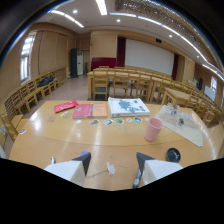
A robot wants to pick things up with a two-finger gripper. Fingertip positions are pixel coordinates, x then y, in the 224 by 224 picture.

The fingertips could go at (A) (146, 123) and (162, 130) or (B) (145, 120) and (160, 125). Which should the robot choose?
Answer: A

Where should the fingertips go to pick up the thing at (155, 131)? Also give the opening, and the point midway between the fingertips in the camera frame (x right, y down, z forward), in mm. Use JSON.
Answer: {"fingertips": [[146, 123], [162, 130]], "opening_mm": 90, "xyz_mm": [209, 71, 390]}

